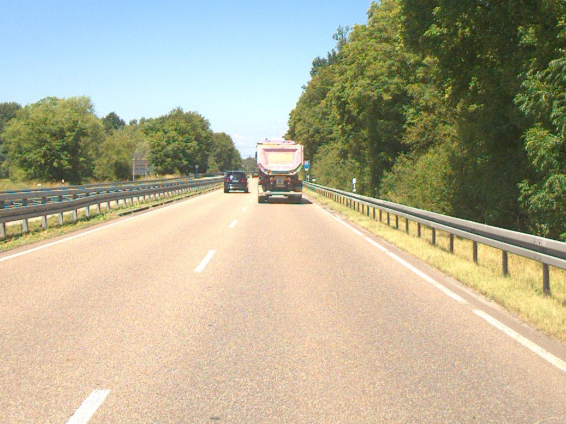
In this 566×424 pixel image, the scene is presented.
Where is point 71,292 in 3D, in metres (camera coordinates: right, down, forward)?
(-2.77, 1.01, 11.63)

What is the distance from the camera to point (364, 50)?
50.3 metres

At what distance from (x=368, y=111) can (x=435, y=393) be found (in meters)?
43.0

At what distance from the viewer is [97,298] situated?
11.1 metres

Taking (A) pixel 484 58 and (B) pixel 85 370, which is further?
(A) pixel 484 58

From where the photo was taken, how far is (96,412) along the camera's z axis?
5.90 metres

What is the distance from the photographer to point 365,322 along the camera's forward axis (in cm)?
949

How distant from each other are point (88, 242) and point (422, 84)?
2969 centimetres

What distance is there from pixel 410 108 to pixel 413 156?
8.44 feet

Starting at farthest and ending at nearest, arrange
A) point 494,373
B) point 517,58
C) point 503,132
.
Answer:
1. point 503,132
2. point 517,58
3. point 494,373

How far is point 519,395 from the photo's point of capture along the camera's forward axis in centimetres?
636

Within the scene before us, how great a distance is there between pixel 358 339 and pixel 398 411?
257 cm

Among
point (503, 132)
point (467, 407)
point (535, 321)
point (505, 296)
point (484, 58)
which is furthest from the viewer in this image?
point (484, 58)

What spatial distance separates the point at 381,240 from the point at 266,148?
26228mm

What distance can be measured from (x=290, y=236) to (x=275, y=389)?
15875mm

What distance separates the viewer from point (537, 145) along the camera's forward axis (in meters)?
18.5

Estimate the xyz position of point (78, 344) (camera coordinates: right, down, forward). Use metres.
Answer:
(-1.86, 1.15, 8.09)

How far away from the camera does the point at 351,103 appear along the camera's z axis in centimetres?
5475

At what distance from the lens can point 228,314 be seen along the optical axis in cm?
990

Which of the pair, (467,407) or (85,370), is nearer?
(467,407)

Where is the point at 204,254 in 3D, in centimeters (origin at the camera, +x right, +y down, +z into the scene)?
(-154, 79, 1746)

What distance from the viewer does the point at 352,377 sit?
22.6ft

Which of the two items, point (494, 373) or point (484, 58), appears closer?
point (494, 373)
